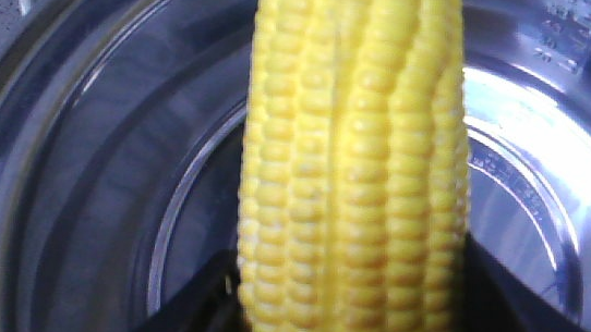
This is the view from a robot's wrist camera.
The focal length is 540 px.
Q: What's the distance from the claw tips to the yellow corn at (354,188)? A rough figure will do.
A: 3 cm.
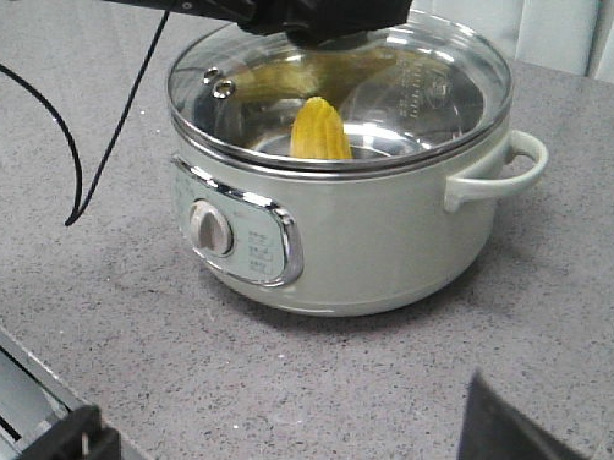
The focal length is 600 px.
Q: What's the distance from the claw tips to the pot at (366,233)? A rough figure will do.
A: 26 cm.
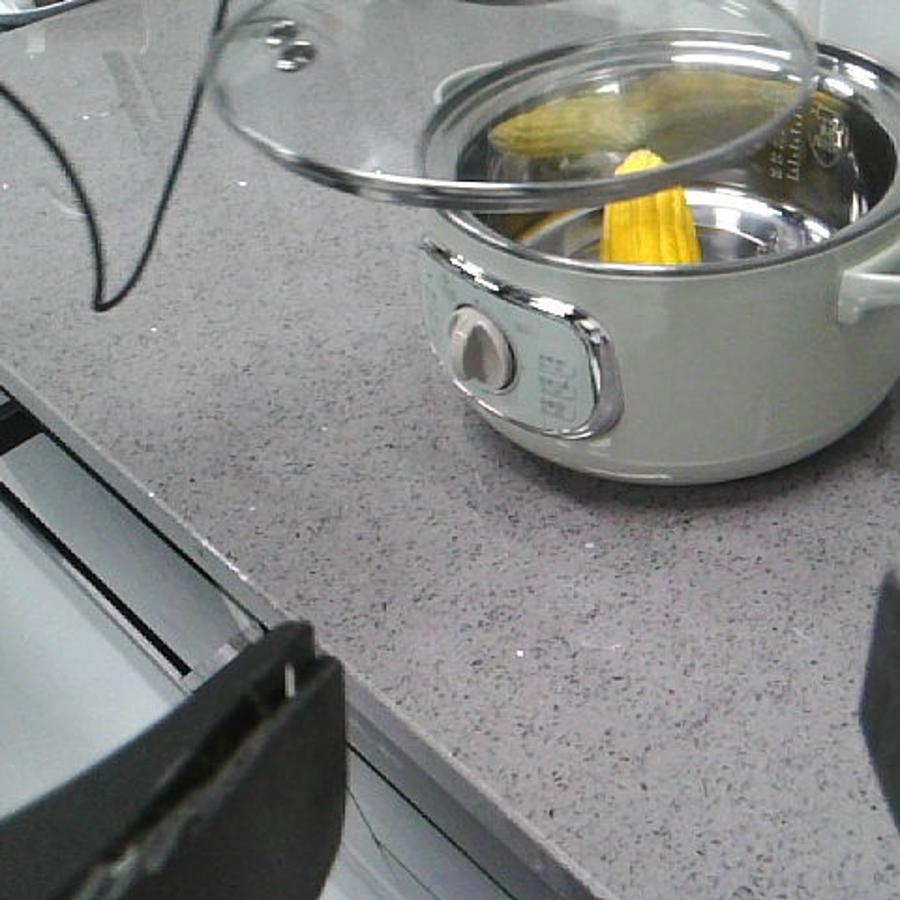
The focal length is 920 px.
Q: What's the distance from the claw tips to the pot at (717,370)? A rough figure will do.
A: 27 cm.
